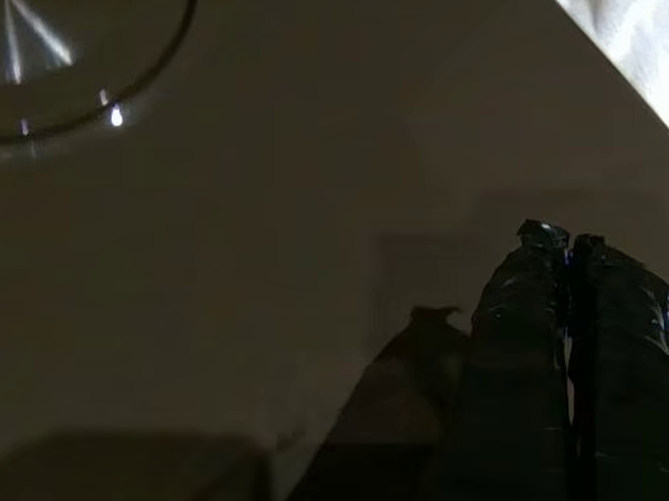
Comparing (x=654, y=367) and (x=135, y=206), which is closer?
(x=654, y=367)

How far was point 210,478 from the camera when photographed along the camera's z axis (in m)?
0.168

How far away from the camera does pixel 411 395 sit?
0.561 feet

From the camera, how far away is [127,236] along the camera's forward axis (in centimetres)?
19.5

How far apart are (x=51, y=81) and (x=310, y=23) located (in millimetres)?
63

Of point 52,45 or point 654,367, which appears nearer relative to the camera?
point 654,367

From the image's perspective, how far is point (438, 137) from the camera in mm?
201

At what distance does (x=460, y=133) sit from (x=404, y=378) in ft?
0.211

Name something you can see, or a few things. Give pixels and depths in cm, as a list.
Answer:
- hinged brown lid (202, 280): 18.8 cm

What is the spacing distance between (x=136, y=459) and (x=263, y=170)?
71 mm

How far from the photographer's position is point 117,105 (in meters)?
0.211

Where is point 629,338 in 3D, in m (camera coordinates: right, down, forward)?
(0.039, 0.012, 0.105)

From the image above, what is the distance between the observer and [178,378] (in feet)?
0.586

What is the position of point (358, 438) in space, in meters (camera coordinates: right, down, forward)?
(0.005, 0.039, 0.168)

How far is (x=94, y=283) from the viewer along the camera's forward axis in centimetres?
19.1

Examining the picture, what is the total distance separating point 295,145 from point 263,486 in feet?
0.265

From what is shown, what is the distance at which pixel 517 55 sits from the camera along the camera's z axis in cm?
21.1

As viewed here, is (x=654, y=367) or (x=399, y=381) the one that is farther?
(x=399, y=381)
